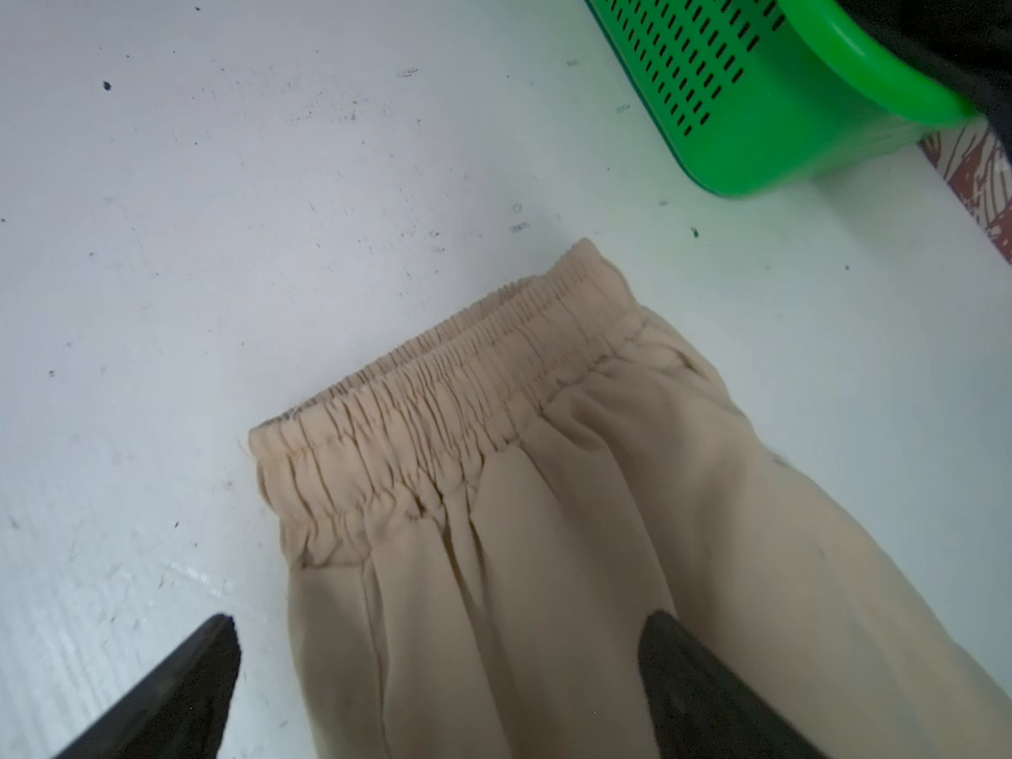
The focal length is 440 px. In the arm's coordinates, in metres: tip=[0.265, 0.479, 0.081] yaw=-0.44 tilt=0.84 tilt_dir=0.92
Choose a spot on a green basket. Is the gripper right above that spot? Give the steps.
Green basket: at (776, 95)
Where the gripper would land: (407, 610)
Gap right in the picture ≈ 0.155 m
Gap up in the picture ≈ 0.194 m
Picture right, in the arm's axes = (cos(yaw), sin(yaw)) = (cos(-0.44), sin(-0.44)) = (0.905, -0.426)
Picture up, in the arm's axes = (-sin(yaw), cos(yaw)) = (0.426, 0.905)
Move = gap right × picture right + gap up × picture up = 0.155 × (0.905, -0.426) + 0.194 × (0.426, 0.905) = (0.223, 0.110) m
Target = tip + move = (0.265, 0.479) + (0.223, 0.110) = (0.488, 0.589) m
Distance to move = √(0.223² + 0.110²) = 0.249 m
Lined up (within 0.02 m)? 0.249 ≥ 0.02, so no
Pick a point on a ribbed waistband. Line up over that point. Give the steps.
Ribbed waistband: at (368, 456)
Where the gripper would land: (407, 610)
Gap right in the picture ≈ -0.015 m
Gap up in the picture ≈ 0.043 m
Picture right, in the arm's axes = (cos(yaw), sin(yaw)) = (cos(-0.44), sin(-0.44)) = (0.905, -0.426)
Picture up, in the arm's axes = (-sin(yaw), cos(yaw)) = (0.426, 0.905)
Move = gap right × picture right + gap up × picture up = -0.015 × (0.905, -0.426) + 0.043 × (0.426, 0.905) = (0.005, 0.045) m
Target = tip + move = (0.265, 0.479) + (0.005, 0.045) = (0.270, 0.524) m
Distance to move = √(0.005² + 0.045²) = 0.045 m
Already lined up (within 0.02 m)? 0.045 ≥ 0.02, so no
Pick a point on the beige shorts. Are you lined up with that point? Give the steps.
Beige shorts: at (533, 483)
Where the gripper would land: (407, 610)
Gap right in the picture ≈ 0.040 m
Gap up in the picture ≈ 0.035 m
Picture right, in the arm's axes = (cos(yaw), sin(yaw)) = (cos(-0.44), sin(-0.44)) = (0.905, -0.426)
Picture up, in the arm's axes = (-sin(yaw), cos(yaw)) = (0.426, 0.905)
Move = gap right × picture right + gap up × picture up = 0.040 × (0.905, -0.426) + 0.035 × (0.426, 0.905) = (0.051, 0.015) m
Target = tip + move = (0.265, 0.479) + (0.051, 0.015) = (0.316, 0.494) m
Distance to move = √(0.051² + 0.015²) = 0.053 m
Lined up (within 0.02 m)? 0.053 ≥ 0.02, so no
